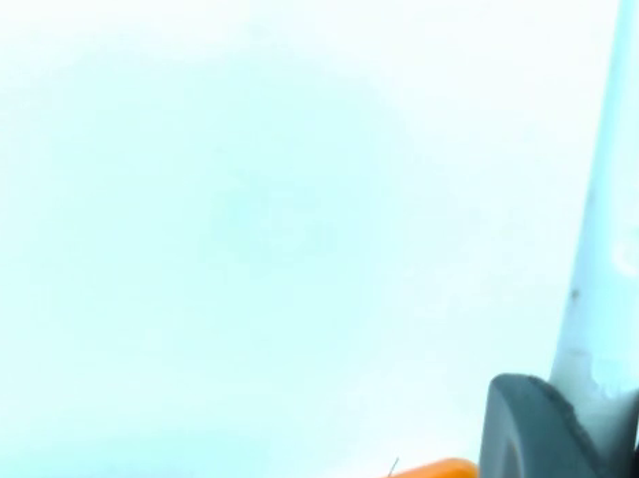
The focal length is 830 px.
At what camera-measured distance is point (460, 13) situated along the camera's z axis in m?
0.322

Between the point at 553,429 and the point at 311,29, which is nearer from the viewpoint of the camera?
the point at 553,429

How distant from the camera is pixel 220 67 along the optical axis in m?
0.278

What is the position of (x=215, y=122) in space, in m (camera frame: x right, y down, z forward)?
(-0.036, -0.041, 0.286)

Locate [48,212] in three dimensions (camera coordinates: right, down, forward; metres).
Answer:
(-0.088, -0.009, 0.266)

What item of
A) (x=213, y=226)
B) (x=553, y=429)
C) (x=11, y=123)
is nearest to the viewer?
(x=553, y=429)

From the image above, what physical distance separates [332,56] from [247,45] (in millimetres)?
35

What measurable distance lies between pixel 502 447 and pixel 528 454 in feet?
0.041

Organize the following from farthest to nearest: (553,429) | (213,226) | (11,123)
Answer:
(213,226) → (11,123) → (553,429)

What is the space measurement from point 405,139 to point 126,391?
144mm

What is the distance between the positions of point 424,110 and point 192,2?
10.6cm

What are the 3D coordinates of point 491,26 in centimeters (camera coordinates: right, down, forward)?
(6.7, -8.4, 33.1)

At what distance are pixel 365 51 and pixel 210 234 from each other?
89mm

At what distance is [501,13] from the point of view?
33.1 cm

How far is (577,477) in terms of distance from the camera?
8.6 cm

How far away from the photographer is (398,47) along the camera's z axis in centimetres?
31.3

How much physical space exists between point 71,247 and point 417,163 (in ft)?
0.459

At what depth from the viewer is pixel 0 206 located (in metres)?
0.256

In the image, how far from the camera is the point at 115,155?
273mm

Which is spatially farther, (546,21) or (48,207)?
(546,21)

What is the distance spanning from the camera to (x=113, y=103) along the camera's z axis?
0.874ft

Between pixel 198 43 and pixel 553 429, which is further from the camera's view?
pixel 198 43

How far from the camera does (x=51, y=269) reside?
27.4 cm
